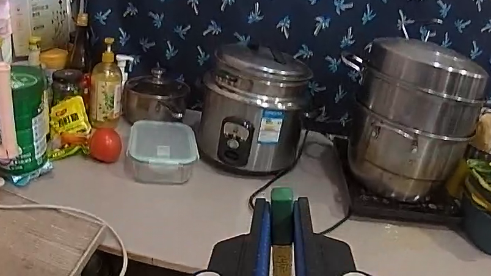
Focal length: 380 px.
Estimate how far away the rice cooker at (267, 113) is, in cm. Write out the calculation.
Actual span ≈ 22.9 cm
Endpoints: (203, 103), (303, 119)
Apparent span = √((303 - 203)² + (119 - 103)²) = 101 px
Distance = focal length · actual span / apparent span = 380 · 22.9 / 101 = 86.2 cm
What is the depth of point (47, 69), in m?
0.824
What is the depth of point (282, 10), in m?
1.002
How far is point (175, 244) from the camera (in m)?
0.585
